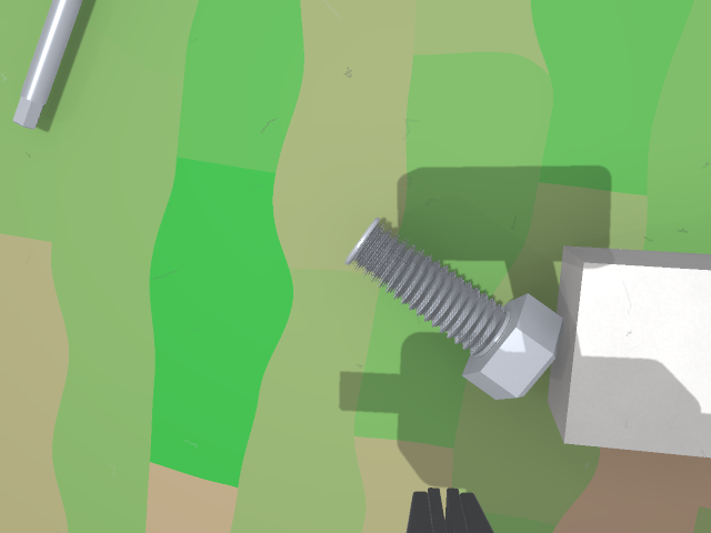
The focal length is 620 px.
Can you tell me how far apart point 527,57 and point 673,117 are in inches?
2.02

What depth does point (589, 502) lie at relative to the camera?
0.231 m

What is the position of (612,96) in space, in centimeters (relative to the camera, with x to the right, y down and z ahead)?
(8.4, -5.6, 20.4)

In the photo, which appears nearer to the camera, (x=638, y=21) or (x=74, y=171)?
(x=638, y=21)

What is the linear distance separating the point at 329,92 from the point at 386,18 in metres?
0.031

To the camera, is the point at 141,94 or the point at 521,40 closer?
the point at 521,40

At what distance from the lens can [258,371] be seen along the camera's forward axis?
0.789ft

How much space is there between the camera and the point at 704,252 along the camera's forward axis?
20.9cm

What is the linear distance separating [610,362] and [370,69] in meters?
0.123

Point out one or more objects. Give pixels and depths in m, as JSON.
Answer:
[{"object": "bolt", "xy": [467, 314], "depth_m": 0.200}, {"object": "block", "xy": [633, 351], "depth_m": 0.186}]

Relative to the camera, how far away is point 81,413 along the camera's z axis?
0.255m

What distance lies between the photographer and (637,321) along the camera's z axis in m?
0.184

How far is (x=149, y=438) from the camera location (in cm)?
25.3

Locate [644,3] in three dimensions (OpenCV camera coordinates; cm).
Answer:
(9.2, -8.4, 19.8)

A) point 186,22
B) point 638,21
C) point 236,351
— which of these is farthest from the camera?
point 236,351

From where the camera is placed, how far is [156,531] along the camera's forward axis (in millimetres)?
260

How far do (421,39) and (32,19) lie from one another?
0.142 metres

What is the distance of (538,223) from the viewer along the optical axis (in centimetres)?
21.5
